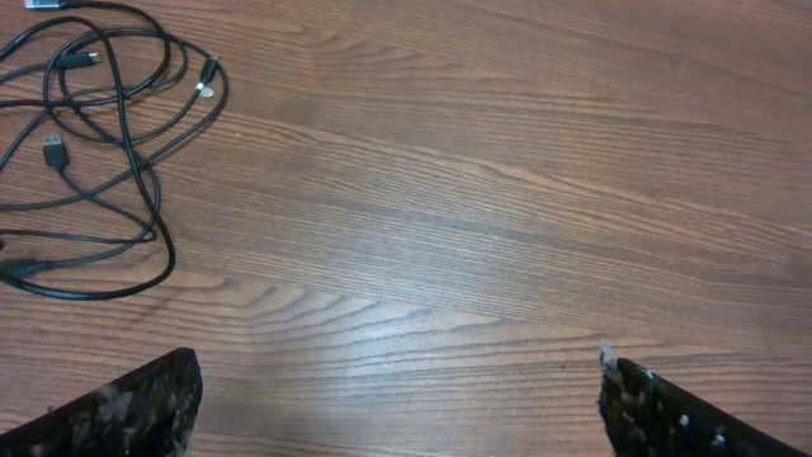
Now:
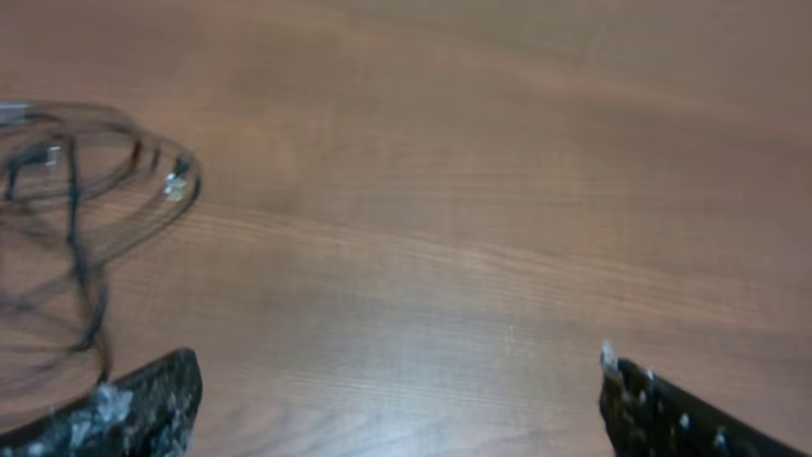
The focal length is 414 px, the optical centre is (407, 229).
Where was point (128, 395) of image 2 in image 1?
on the gripper
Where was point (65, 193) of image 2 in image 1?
[111, 99]
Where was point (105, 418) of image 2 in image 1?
on the gripper
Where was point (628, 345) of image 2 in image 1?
[594, 259]
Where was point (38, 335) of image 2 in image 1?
[112, 225]
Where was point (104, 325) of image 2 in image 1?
[160, 219]
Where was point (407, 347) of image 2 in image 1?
[406, 249]
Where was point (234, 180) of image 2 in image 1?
[256, 91]
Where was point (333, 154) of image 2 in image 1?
[347, 65]
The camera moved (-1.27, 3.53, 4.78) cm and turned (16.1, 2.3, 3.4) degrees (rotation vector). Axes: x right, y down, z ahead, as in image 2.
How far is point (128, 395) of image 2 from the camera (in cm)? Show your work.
Same point in image 1: it moves with the camera, so can't triangulate
Depth by eye: about 7.1 cm
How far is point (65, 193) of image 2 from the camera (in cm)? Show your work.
Same point in image 1: (111, 99)
Lens distortion: small
Corrected for the turn = (111, 99) rotated by (-16.1, -2.3, -3.4) degrees = (94, 235)
Disparity in y = 235 - 193 = 42 px
Pixels from centre = 235 - 229 = 6 px
Depth = (focal length * move down - pixels from centre * move ahead) / disparity = (414 * 3.53 - 6 * 4.78) / 42 = (1461.42 - 28.68) / 42 = 1432.74 / 42 = 34.1 cm
